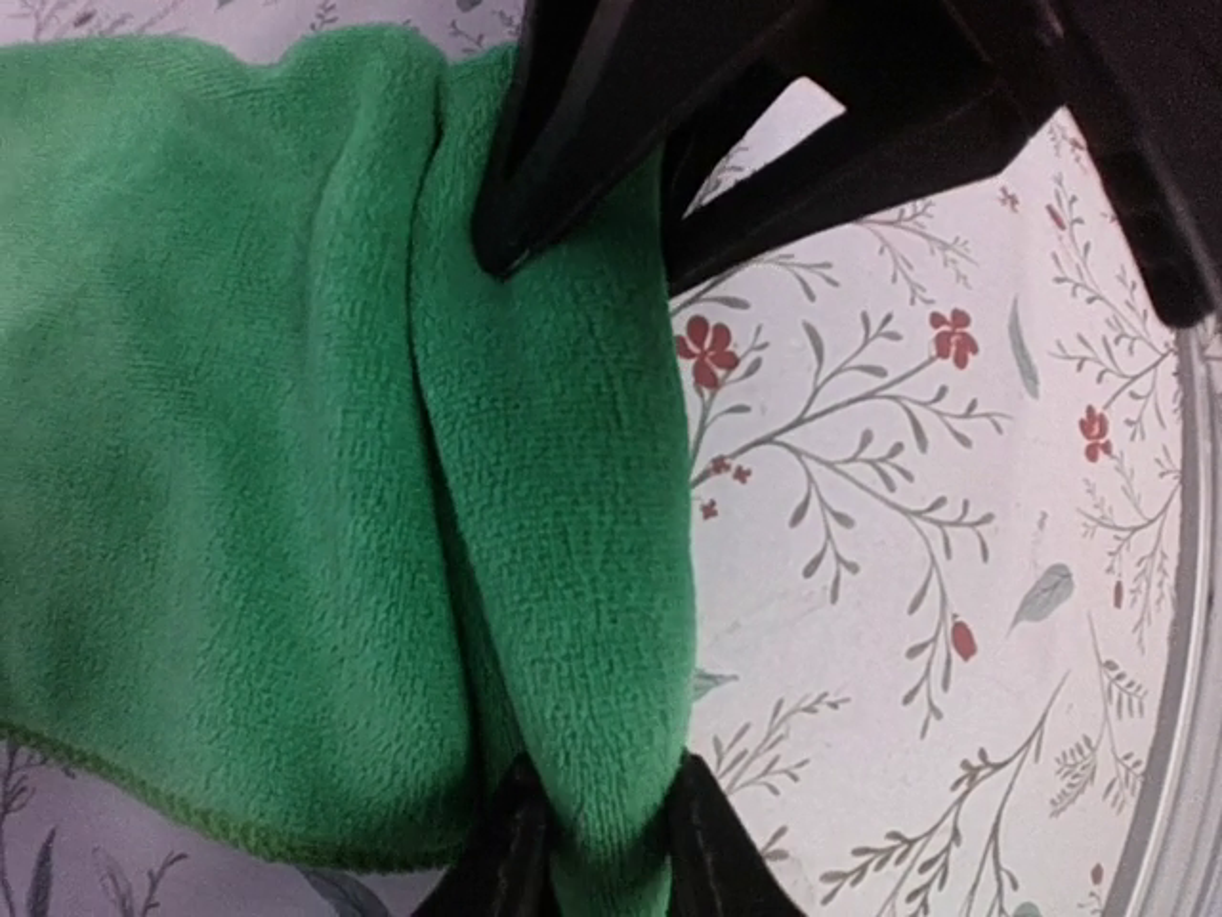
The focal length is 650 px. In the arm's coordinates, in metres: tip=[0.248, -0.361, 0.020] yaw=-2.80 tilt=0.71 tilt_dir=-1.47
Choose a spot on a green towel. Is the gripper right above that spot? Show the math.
Green towel: at (346, 511)
Spot straight below the gripper: (608, 778)
Offset right in the image: about -0.041 m
Offset up in the image: about 0.041 m
Image right, in the arm's axes = (cos(yaw), sin(yaw)) = (cos(-2.80), sin(-2.80)) = (-0.942, -0.335)
Image up, in the arm's axes = (-sin(yaw), cos(yaw)) = (0.335, -0.942)
Move = offset right * image right + offset up * image up = -0.041 * (-0.942, -0.335) + 0.041 * (0.335, -0.942) = (0.052, -0.025) m
New position = tip + move = (0.248, -0.361) + (0.052, -0.025) = (0.300, -0.386) m
Distance to move = sqrt(0.052^2 + (-0.025)^2) = 0.058 m
Lined up (within 0.02 m)? 0.058 >= 0.02, so no
